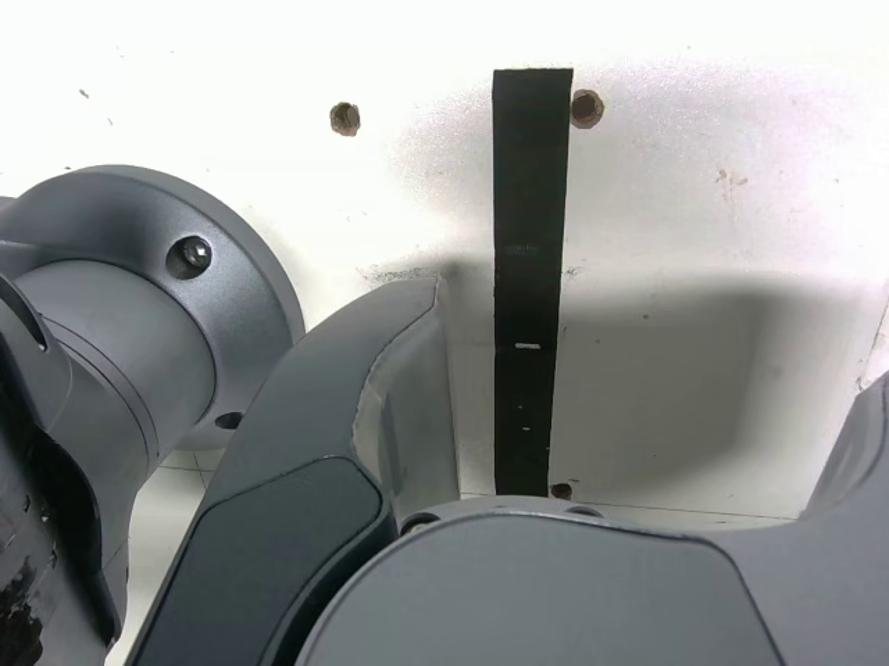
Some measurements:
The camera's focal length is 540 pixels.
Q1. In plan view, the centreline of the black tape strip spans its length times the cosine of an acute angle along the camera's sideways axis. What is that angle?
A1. roughly 87 deg

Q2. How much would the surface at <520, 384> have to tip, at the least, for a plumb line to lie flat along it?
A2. roughly 90 deg

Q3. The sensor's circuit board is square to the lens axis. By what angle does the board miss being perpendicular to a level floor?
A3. roughly 59 deg

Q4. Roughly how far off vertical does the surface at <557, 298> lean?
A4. roughly 90 deg

